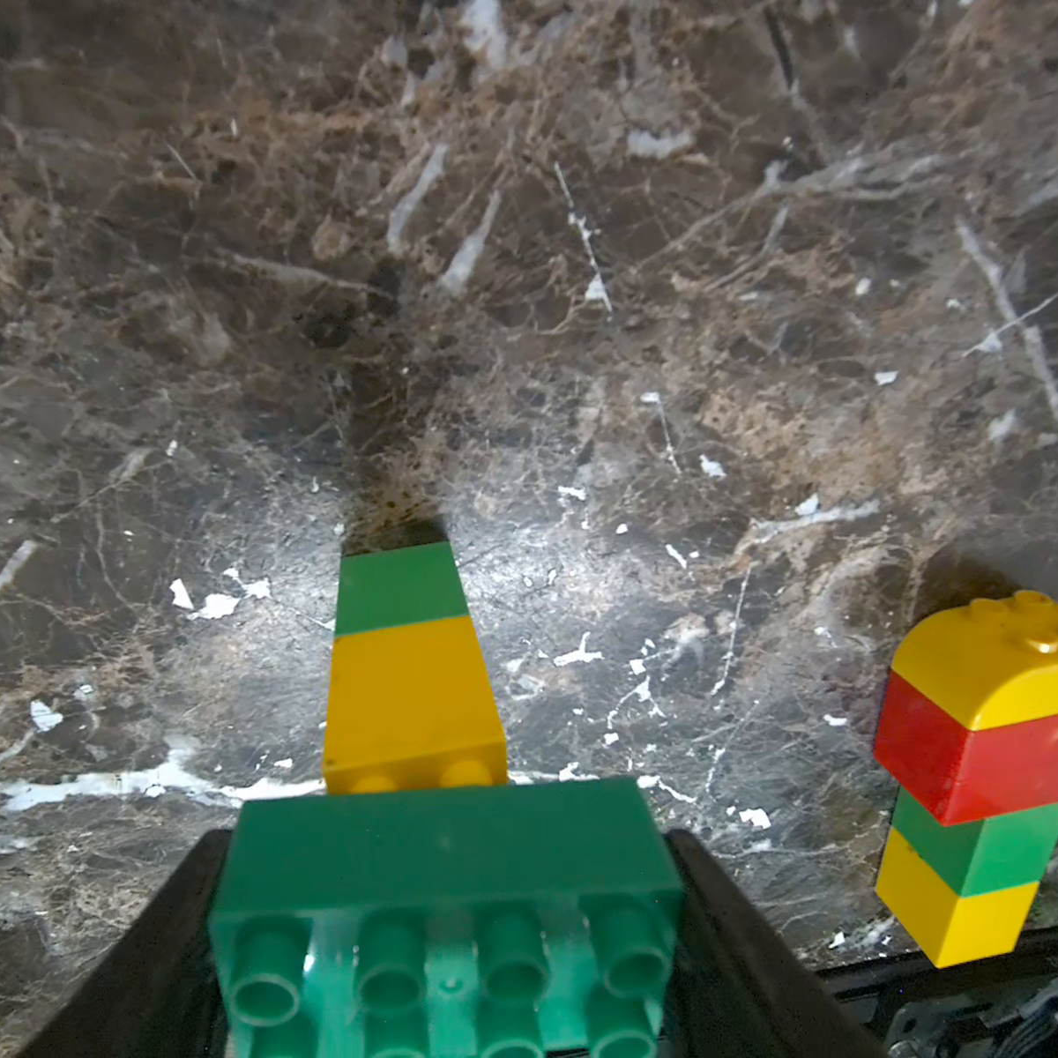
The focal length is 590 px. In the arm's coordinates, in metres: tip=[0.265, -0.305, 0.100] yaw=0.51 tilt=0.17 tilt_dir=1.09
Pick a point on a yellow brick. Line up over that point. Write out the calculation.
Yellow brick: pixel (411, 707)
Spot straight below the gripper: (442, 864)
Error right in the picture ≈ -0.003 m
Error up in the picture ≈ 0.012 m
Picture right, in the arm's axes = (cos(yaw), sin(yaw)) = (cos(0.51), sin(0.51)) = (0.873, 0.488)
Picture up, in the arm's axes = (-sin(yaw), cos(yaw)) = (-0.488, 0.873)
Move = error right × picture right + error up × picture up = -0.003 × (0.873, 0.488) + 0.012 × (-0.488, 0.873) = (-0.008, 0.009) m
Goal = tip + move = (0.265, -0.305) + (-0.008, 0.009) = (0.257, -0.296) m
Distance to move = √((-0.008)² + 0.009²) = 0.012 m
Already lined up (within 0.02 m)? 0.012 < 0.02, so yes
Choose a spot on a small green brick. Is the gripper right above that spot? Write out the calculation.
Small green brick: pixel (993, 853)
Spot straight below the gripper: (442, 864)
Error right in the picture ≈ 0.200 m
Error up in the picture ≈ -0.093 m
Picture right, in the arm's axes = (cos(yaw), sin(yaw)) = (cos(0.51), sin(0.51)) = (0.873, 0.488)
Picture up, in the arm's axes = (-sin(yaw), cos(yaw)) = (-0.488, 0.873)
Move = error right × picture right + error up × picture up = 0.200 × (0.873, 0.488) + (-0.093) × (-0.488, 0.873) = (0.220, 0.016) m
Goal = tip + move = (0.265, -0.305) + (0.220, 0.016) = (0.485, -0.289) m
Distance to move = √(0.220² + 0.016²) = 0.221 m
Lined up (within 0.02 m)? 0.221 ≥ 0.02, so no
